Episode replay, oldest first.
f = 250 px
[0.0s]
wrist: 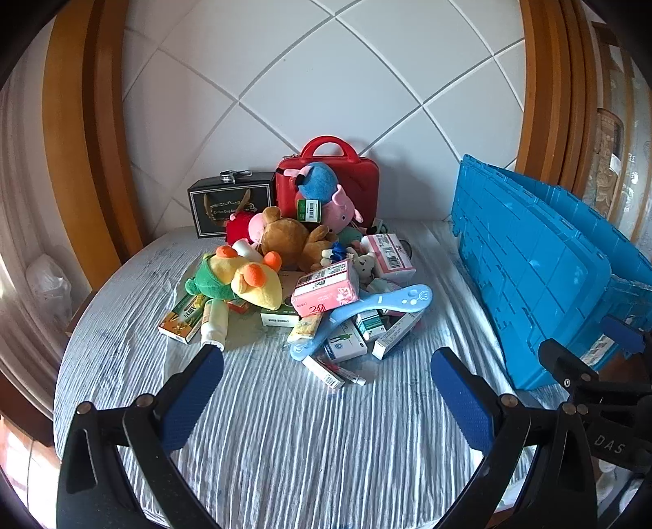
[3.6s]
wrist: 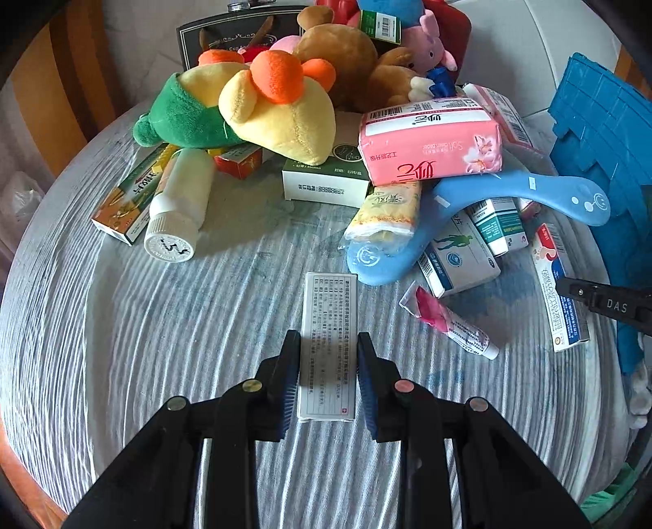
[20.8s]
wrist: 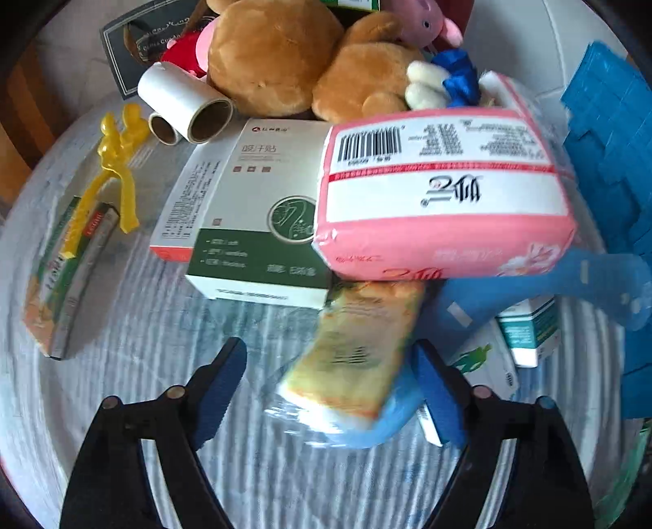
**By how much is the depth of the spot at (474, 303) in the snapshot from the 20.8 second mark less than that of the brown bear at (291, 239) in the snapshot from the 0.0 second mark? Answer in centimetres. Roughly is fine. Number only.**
44

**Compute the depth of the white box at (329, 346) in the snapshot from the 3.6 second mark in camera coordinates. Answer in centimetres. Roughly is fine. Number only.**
11

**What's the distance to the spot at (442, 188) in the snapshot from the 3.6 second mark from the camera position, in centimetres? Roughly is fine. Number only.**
18

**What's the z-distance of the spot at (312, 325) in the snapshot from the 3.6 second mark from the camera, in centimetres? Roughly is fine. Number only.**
11

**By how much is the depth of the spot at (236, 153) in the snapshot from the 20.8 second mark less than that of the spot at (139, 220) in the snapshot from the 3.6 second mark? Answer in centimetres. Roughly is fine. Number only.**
5

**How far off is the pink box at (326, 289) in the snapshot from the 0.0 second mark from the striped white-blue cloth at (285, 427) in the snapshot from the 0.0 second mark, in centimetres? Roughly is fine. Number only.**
25

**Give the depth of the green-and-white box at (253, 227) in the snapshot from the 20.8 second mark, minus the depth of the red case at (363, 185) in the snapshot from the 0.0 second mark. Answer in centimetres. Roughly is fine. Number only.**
-55

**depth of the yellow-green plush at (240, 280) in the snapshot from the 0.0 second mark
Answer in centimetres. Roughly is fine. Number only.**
43

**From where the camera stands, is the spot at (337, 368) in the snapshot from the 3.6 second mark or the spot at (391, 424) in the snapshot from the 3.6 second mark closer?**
spot at (391, 424) in the snapshot from the 3.6 second mark

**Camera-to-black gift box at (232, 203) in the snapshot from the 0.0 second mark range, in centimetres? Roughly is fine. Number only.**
71

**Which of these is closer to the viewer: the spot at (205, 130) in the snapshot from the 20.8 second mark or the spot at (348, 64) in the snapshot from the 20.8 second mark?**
spot at (348, 64) in the snapshot from the 20.8 second mark

